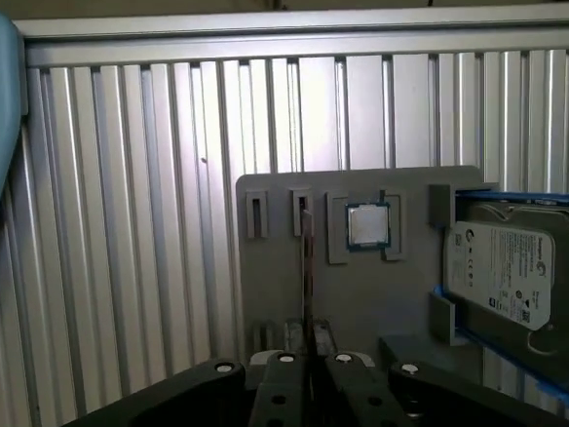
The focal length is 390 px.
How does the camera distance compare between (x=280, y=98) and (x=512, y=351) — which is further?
(x=280, y=98)

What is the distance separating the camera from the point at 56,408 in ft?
1.056

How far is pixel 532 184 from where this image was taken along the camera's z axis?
0.336m

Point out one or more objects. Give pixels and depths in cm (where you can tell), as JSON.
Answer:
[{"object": "desk", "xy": [142, 232], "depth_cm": 31.7}, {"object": "gray holder", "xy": [273, 281], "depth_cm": 31.7}, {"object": "ram", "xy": [306, 270]}]

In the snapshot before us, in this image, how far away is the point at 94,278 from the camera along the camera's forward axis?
1.038 ft

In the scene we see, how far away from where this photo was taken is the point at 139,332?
32.1 cm

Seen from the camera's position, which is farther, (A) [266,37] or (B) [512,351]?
(A) [266,37]

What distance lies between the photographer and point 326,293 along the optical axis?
32.1 centimetres

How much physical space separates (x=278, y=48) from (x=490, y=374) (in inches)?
13.42

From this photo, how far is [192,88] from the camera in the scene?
31.2 cm

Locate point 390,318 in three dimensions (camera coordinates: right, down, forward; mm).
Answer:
(90, 90, 327)

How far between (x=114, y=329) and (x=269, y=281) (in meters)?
0.138

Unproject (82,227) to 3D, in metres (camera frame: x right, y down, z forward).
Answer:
(-0.167, 0.012, 0.313)

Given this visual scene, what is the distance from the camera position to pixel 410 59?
0.321 meters

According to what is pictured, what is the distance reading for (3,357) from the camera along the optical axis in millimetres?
317

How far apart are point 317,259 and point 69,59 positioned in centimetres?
25.4

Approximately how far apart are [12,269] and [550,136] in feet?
1.545

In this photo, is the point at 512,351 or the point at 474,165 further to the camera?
the point at 474,165
